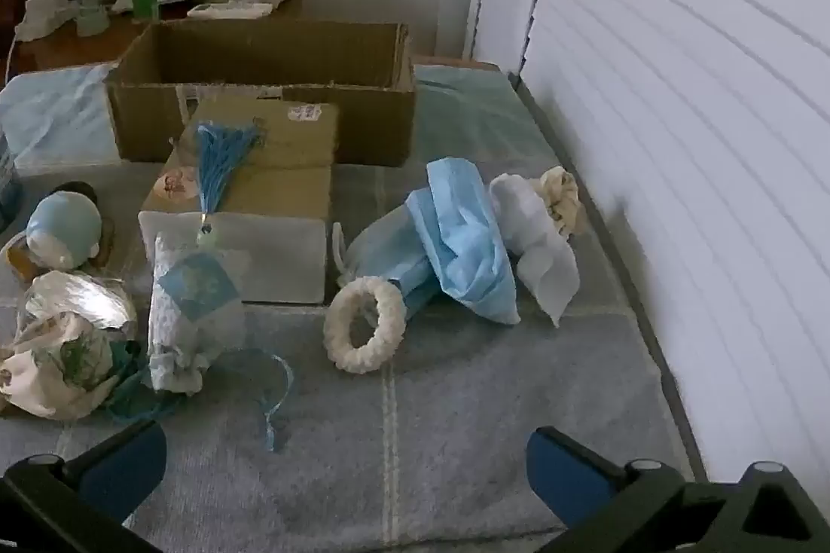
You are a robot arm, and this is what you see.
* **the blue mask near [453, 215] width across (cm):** 3.8
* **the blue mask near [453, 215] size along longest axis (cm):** 9.2
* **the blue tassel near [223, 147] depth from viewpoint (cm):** 29.3
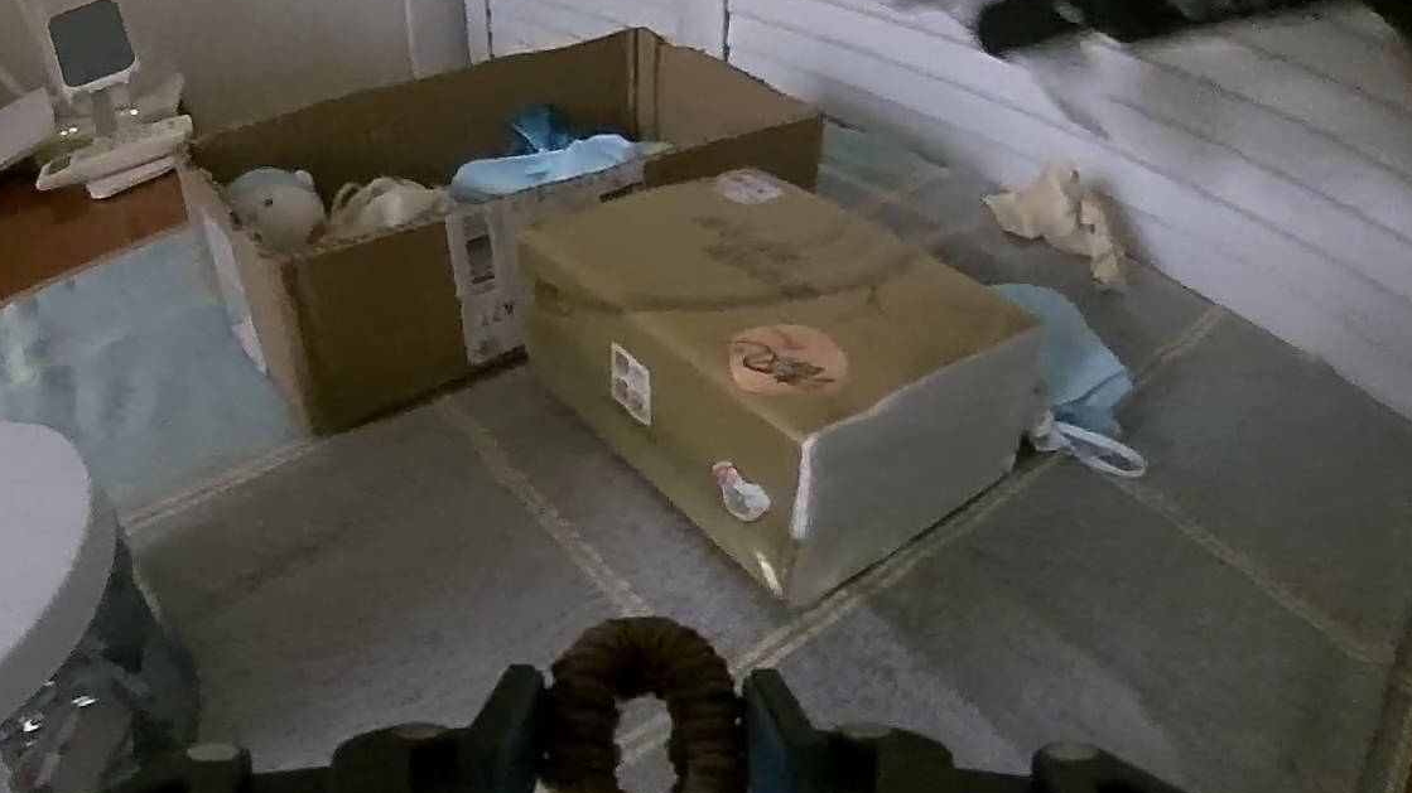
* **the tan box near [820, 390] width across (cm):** 13.8
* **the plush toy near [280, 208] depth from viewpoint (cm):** 32.8
